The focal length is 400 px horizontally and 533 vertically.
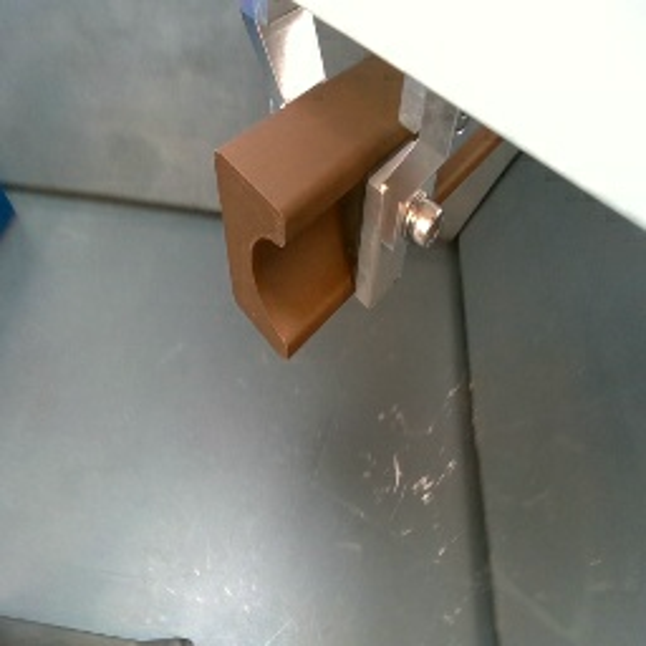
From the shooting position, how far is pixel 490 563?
0.575ft

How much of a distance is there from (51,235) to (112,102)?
0.086 metres

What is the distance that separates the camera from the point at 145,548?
0.612 ft

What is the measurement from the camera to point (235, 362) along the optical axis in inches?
9.34

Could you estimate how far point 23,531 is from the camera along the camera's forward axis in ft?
0.623

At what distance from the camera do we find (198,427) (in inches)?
8.53

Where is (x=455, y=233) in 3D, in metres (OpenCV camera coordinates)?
(0.098, -0.048, 0.275)

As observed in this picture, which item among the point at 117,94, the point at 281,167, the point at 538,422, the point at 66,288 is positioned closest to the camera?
the point at 281,167

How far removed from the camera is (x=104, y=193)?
299 millimetres

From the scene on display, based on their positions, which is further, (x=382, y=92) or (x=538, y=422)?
(x=538, y=422)

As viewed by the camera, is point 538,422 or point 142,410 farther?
point 142,410

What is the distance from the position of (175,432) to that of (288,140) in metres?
0.153

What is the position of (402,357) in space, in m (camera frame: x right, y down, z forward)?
(0.053, 0.014, 0.239)

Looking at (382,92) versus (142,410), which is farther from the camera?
(142,410)

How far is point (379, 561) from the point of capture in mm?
184

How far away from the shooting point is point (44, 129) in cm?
29.7

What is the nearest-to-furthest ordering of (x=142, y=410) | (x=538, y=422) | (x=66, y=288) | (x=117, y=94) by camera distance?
(x=538, y=422), (x=142, y=410), (x=66, y=288), (x=117, y=94)

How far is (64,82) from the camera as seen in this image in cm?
29.0

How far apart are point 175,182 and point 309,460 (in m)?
0.186

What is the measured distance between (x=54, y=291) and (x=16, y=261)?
0.138ft

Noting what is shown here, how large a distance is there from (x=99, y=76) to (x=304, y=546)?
0.282 m

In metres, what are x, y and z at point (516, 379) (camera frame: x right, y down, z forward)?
(0.102, 0.021, 0.200)

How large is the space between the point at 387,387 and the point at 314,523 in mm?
72
